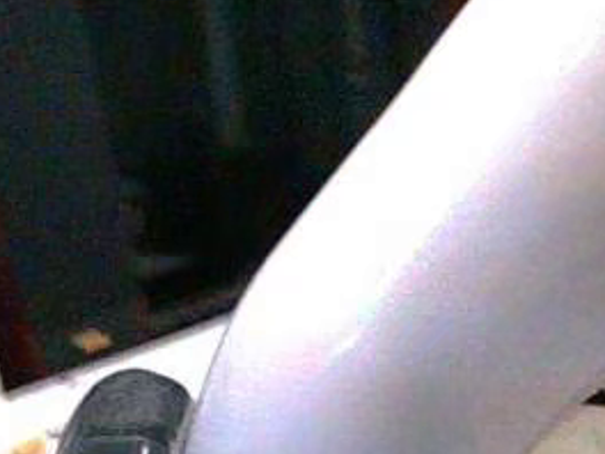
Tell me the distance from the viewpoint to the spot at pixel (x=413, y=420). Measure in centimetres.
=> About 6.2 cm
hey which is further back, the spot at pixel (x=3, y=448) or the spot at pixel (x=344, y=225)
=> The spot at pixel (x=3, y=448)
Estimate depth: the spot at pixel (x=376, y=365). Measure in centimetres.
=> About 6.2 cm
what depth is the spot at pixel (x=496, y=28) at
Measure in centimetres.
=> About 6.4 cm
